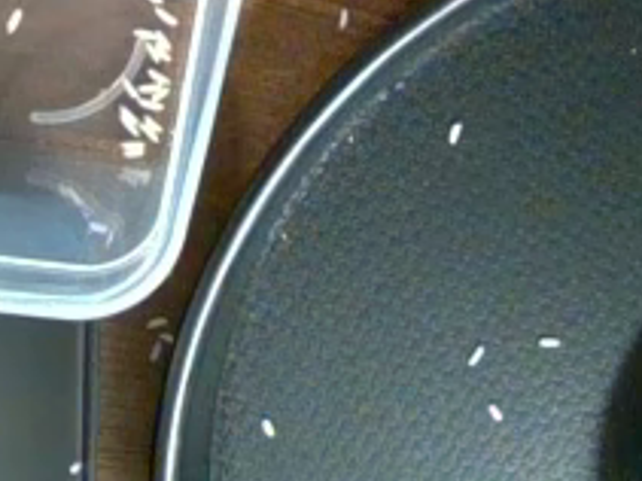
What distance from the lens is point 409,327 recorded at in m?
0.299

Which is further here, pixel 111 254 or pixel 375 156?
pixel 375 156

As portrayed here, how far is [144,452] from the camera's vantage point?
0.307 m

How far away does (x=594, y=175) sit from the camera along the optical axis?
29.0 cm

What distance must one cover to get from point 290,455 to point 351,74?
11.8cm

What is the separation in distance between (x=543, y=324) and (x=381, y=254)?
5.5 cm

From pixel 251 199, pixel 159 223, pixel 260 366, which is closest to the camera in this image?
pixel 159 223

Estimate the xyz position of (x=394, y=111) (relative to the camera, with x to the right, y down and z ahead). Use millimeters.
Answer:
(21, -37, 281)

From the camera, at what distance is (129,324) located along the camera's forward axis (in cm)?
29.7

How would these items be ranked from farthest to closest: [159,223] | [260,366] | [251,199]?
[260,366]
[251,199]
[159,223]

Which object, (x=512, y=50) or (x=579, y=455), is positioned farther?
(x=579, y=455)

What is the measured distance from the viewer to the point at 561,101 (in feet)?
0.931

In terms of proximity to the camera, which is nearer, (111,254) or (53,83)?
(111,254)

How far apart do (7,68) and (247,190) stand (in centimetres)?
7.4

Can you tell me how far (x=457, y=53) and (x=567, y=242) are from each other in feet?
0.220

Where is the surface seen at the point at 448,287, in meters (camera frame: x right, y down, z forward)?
(0.039, 0.014, 0.297)

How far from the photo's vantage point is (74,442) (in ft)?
0.999

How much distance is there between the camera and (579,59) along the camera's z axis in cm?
28.1

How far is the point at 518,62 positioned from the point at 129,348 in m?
0.141

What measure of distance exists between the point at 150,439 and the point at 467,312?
0.102m

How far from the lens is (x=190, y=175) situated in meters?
0.189

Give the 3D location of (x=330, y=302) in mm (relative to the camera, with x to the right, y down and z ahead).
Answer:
(3, 18, 296)

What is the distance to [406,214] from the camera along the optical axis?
290mm
